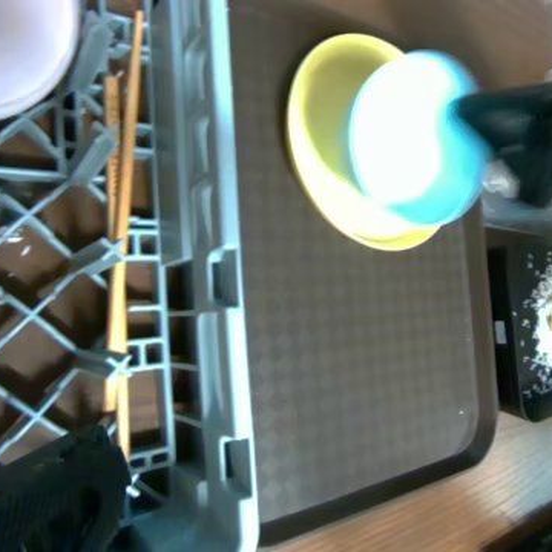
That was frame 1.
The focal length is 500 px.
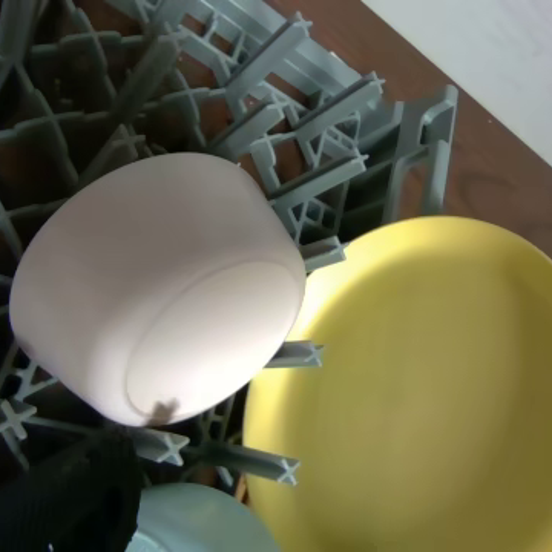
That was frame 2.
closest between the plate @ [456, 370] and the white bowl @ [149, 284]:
white bowl
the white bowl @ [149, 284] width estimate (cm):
10.1
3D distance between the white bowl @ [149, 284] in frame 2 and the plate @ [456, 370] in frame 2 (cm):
15.0
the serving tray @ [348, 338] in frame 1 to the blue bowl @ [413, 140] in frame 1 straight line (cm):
16.6
